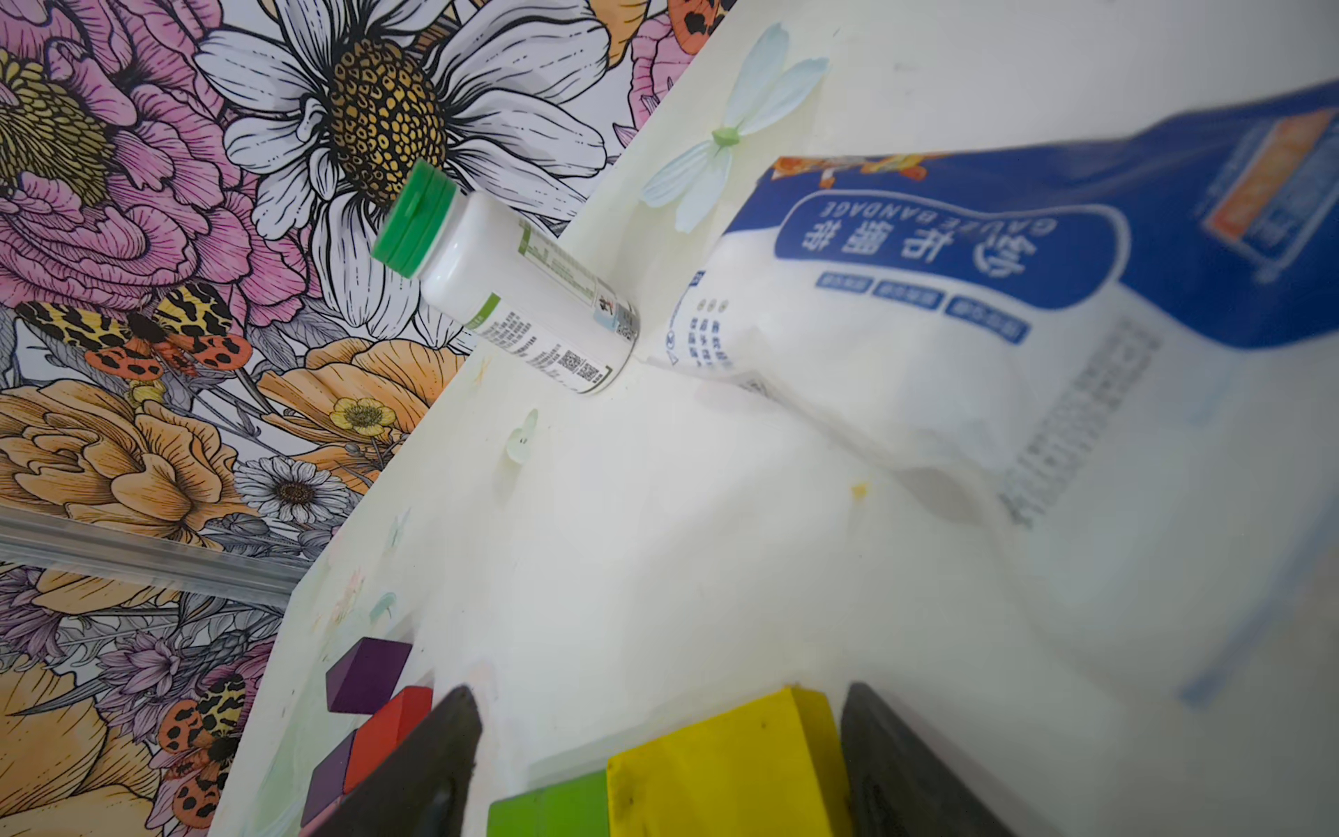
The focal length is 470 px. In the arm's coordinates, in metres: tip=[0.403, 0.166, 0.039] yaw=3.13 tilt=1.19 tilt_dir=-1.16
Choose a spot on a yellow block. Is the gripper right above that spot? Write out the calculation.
Yellow block: pixel (723, 768)
Where the gripper would land: (731, 710)
Error right in the image ~ -0.003 m
Error up in the image ~ -0.011 m
Image right, in the arm's axes = (cos(yaw), sin(yaw)) = (cos(3.13), sin(3.13)) = (-1.000, 0.012)
Image up, in the arm's axes = (-sin(yaw), cos(yaw)) = (-0.012, -1.000)
Move = error right * image right + error up * image up = -0.003 * (-1.000, 0.012) + (-0.011) * (-0.012, -1.000) = (0.003, 0.011) m
Goal = tip + move = (0.403, 0.166) + (0.003, 0.011) = (0.406, 0.177) m
Length of the move = sqrt(0.003**2 + 0.011**2) = 0.011 m
Lined up (within 0.02 m)? 0.011 < 0.02, so yes
